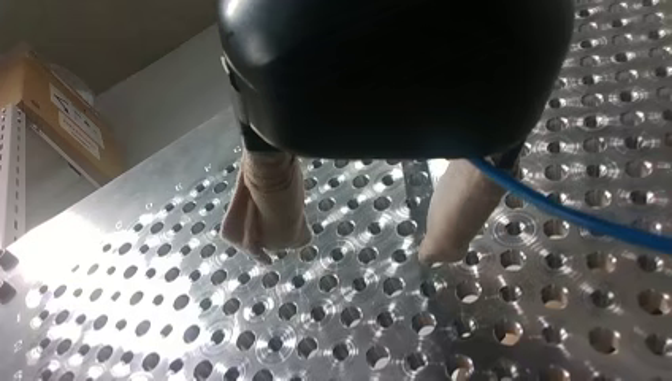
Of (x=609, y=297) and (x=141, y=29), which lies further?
(x=141, y=29)

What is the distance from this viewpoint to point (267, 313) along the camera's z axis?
200mm

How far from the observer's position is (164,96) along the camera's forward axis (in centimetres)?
192.7

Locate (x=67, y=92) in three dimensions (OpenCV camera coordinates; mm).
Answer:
(-904, -371, 1594)

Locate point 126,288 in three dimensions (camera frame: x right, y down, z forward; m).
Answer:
(-0.107, 0.041, 0.241)

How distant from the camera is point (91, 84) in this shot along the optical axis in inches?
84.10

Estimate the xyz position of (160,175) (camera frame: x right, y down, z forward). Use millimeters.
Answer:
(-111, -18, 297)

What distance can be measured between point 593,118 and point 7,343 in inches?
11.81

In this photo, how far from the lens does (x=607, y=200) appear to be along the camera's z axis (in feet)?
0.58

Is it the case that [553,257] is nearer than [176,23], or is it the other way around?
[553,257]

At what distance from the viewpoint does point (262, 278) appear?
21.3 cm

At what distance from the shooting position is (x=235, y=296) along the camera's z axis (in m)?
0.21

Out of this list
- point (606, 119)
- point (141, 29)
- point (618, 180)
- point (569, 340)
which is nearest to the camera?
point (569, 340)

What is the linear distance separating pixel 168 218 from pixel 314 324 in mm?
121

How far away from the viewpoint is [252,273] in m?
0.22

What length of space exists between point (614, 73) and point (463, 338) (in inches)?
5.66

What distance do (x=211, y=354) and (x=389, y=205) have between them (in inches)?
3.84

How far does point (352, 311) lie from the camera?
186 millimetres

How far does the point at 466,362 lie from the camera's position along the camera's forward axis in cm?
15.8

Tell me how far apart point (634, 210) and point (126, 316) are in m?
0.22

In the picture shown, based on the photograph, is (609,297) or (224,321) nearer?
(609,297)

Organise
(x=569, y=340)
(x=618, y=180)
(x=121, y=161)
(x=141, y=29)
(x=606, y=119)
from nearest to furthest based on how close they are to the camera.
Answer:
(x=569, y=340)
(x=618, y=180)
(x=606, y=119)
(x=121, y=161)
(x=141, y=29)

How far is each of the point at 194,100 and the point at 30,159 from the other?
0.65m
